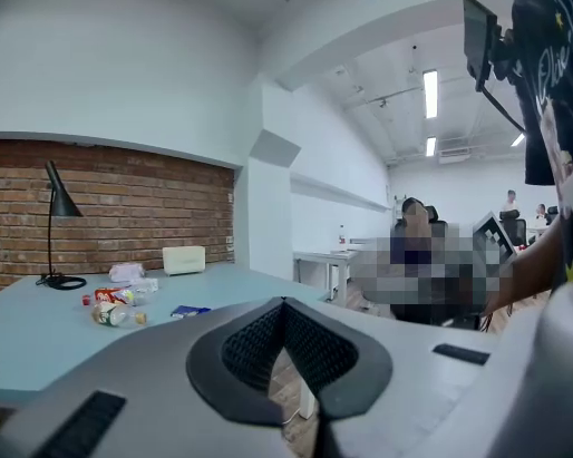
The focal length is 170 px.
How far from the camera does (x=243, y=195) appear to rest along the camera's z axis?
3.550ft

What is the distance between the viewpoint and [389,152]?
4083 millimetres

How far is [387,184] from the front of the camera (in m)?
4.620

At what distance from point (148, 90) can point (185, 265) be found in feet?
3.191

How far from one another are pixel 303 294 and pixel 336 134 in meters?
2.383

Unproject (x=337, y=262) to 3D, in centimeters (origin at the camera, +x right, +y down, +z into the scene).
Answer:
(37.7, 25.3, 122.4)

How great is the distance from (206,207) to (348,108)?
114.98 inches

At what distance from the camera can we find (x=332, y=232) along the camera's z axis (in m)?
2.233

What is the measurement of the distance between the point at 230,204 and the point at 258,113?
0.659 metres

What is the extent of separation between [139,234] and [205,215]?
0.409 metres

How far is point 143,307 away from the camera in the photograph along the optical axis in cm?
38.6

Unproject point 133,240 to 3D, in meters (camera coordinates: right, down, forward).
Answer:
(-0.807, 0.074, 0.704)

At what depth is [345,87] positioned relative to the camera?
78.24 inches

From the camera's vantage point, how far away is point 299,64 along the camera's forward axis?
86.6 cm

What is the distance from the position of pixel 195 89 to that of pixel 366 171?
3.205m

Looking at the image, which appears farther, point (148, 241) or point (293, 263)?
point (293, 263)

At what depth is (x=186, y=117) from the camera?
30.05 inches

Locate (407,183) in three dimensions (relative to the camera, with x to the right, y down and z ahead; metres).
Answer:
(3.822, -1.379, 4.529)

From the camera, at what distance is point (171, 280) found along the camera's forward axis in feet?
2.130

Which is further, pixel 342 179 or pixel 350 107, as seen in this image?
pixel 350 107

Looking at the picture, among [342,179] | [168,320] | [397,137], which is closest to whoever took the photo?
[168,320]

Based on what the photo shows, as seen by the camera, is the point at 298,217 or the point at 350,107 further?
the point at 350,107

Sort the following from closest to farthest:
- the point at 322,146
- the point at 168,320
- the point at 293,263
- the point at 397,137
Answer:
1. the point at 168,320
2. the point at 293,263
3. the point at 322,146
4. the point at 397,137
